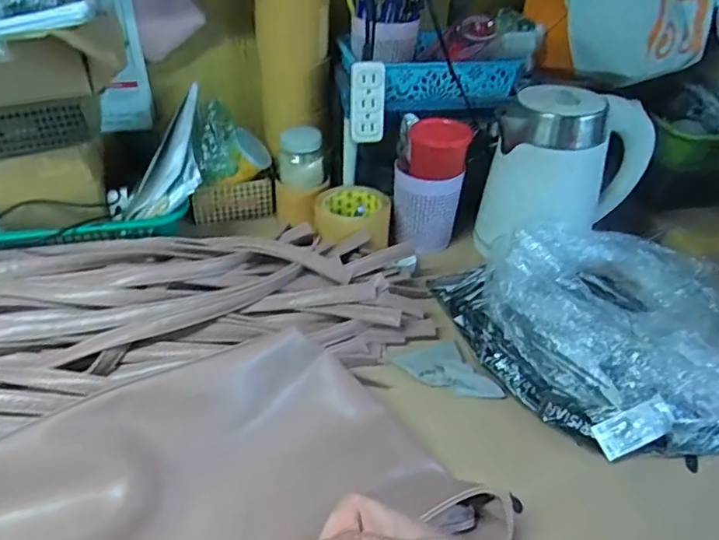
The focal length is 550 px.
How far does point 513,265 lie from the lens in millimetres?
575

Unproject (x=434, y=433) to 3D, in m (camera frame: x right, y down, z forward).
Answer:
(0.077, 0.168, 0.574)

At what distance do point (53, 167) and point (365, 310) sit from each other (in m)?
0.443

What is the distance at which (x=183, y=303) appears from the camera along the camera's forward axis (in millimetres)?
591

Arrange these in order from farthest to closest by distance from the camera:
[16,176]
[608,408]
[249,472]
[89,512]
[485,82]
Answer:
1. [485,82]
2. [16,176]
3. [608,408]
4. [249,472]
5. [89,512]

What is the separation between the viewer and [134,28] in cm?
74.8

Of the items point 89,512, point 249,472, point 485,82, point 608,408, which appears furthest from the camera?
point 485,82

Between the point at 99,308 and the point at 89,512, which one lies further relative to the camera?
the point at 99,308

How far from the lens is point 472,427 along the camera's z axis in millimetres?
566

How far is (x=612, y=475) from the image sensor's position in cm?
52.0

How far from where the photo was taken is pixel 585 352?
1.695 feet

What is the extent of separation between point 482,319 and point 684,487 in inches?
9.11

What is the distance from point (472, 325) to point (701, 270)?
0.249m

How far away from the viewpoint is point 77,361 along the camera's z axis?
53.3 centimetres

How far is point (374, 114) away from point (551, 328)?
0.360 metres

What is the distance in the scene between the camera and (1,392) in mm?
505

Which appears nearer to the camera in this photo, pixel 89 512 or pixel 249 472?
pixel 89 512

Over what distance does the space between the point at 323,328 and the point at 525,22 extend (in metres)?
0.513

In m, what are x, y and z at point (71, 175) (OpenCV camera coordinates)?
(-0.374, -0.123, 0.696)

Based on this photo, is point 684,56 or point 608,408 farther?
point 684,56

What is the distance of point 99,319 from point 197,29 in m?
0.449

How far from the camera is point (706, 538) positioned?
1.643ft

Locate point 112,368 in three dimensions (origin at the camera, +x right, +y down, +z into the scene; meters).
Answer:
(-0.249, 0.099, 0.543)
